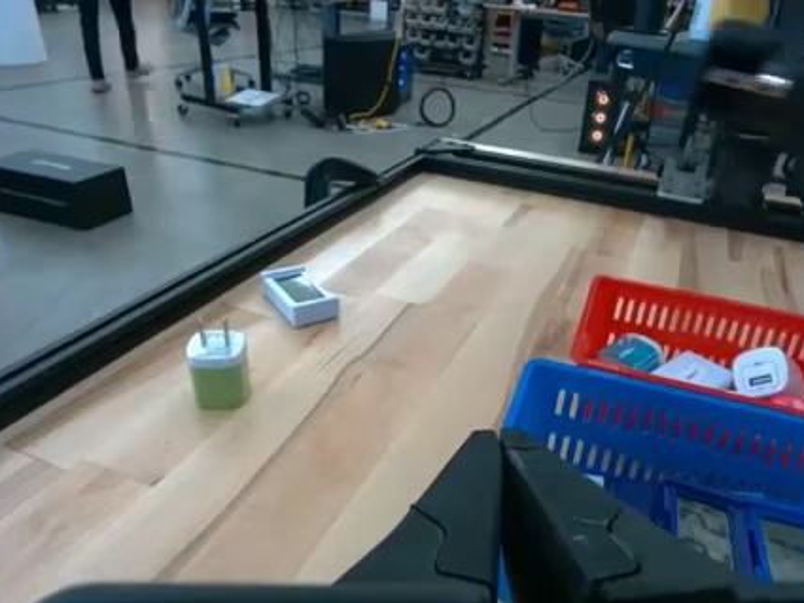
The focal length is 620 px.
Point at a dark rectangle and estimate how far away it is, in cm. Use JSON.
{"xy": [48, 188], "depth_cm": 252.3}
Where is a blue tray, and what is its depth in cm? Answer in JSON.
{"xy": [640, 431], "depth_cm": 29.5}
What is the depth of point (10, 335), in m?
1.841
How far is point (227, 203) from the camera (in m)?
2.916
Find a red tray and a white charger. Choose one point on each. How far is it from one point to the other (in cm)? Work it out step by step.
Red tray: pixel (708, 324), depth ≈ 38.0 cm
White charger: pixel (767, 371), depth ≈ 34.1 cm
Difference across the image ≈ 3.2 cm
Depth difference = 38.0 - 34.1 = 3.9 cm
Total distance = √(difference across the image² + depth difference²) = √(3.2² + 3.9²) = 5.0 cm
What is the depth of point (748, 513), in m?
0.264
